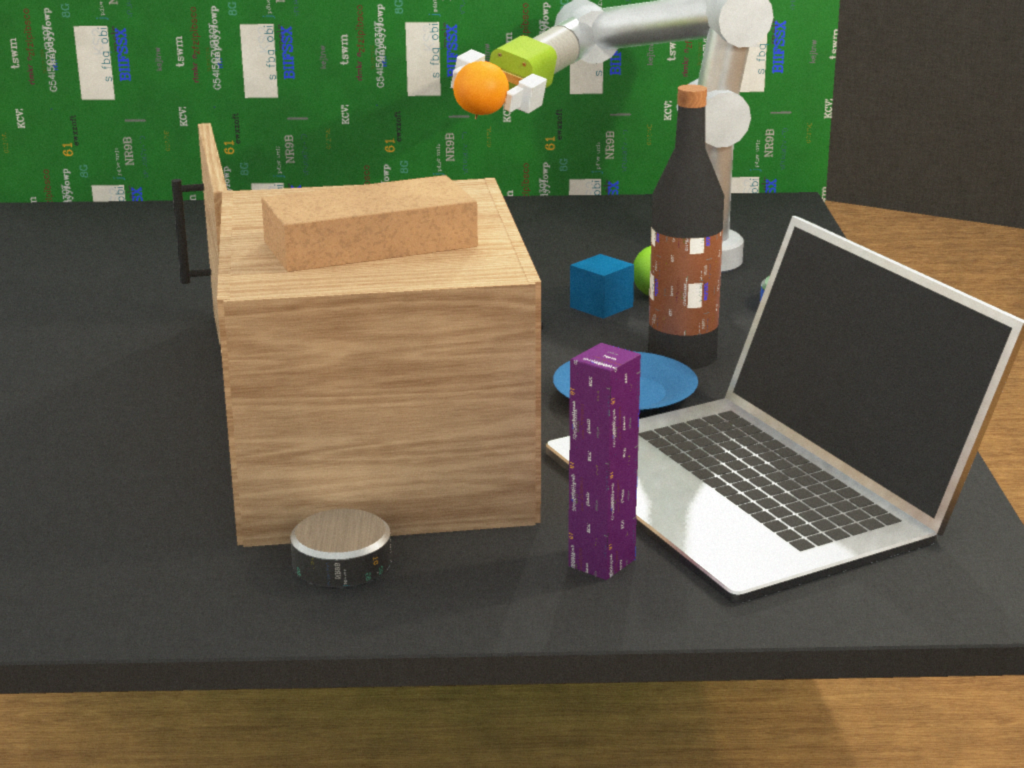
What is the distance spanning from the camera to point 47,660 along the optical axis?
132.2 centimetres

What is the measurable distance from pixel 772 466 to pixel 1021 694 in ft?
3.869

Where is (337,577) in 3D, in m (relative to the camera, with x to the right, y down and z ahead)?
(-0.146, 0.162, 1.409)

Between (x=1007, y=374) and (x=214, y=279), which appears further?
(x=214, y=279)

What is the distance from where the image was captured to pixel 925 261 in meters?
4.323

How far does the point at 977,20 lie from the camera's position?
14.455 ft

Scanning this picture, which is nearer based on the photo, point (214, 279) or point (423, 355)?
point (423, 355)

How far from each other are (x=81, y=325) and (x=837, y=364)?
0.885 m

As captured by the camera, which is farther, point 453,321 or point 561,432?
point 561,432

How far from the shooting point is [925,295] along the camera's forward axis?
1.527 metres

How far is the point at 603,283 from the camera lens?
1952mm

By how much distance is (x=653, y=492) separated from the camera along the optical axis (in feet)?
5.076

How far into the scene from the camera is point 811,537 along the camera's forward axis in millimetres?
1467

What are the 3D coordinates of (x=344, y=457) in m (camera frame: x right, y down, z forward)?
(-0.145, 0.064, 1.463)

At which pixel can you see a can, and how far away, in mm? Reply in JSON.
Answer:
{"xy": [341, 548], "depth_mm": 1410}

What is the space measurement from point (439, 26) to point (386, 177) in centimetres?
22.7

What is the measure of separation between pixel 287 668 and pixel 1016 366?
8.916 ft

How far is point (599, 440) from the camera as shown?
1.380 meters
